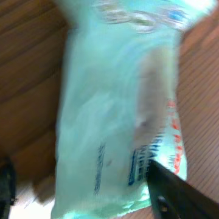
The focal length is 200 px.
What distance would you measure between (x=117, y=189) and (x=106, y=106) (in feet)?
0.122

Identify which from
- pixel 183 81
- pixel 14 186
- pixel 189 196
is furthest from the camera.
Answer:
pixel 183 81

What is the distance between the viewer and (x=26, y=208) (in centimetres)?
9.7

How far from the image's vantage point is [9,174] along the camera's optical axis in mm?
81

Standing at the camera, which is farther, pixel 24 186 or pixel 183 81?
pixel 183 81

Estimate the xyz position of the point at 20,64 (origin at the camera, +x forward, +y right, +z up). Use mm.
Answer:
(93, -45, 23)

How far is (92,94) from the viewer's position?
94 mm

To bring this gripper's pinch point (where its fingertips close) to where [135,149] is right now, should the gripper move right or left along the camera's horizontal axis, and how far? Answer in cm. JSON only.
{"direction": "right", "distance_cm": 2.7}

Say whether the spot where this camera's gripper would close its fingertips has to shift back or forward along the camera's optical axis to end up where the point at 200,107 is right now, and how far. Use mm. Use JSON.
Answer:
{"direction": "forward", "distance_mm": 71}

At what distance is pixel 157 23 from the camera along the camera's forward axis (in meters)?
0.115

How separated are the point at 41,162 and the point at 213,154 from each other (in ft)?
0.458

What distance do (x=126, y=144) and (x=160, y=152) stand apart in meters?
0.017

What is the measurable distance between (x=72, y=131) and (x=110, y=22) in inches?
2.32

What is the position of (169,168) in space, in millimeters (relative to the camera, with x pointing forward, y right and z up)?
(101, 28, -28)

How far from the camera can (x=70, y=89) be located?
0.094m

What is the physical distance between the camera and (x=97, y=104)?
9.3 cm

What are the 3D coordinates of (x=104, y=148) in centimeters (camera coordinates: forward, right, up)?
(9.0, -0.3, -1.7)

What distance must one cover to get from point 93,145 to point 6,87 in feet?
0.166

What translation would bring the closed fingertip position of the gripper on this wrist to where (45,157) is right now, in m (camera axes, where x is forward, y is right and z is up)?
(0.008, -0.018, 0.008)

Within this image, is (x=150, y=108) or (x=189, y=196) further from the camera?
(x=150, y=108)

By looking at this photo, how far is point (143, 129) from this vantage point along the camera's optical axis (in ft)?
0.306

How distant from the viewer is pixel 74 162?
0.294 ft

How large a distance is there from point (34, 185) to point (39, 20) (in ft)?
0.283

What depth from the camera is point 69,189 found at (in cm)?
8.7

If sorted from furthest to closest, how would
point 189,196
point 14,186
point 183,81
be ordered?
1. point 183,81
2. point 14,186
3. point 189,196

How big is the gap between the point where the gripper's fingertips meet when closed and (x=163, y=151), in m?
0.044

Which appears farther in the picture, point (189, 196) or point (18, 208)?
point (18, 208)
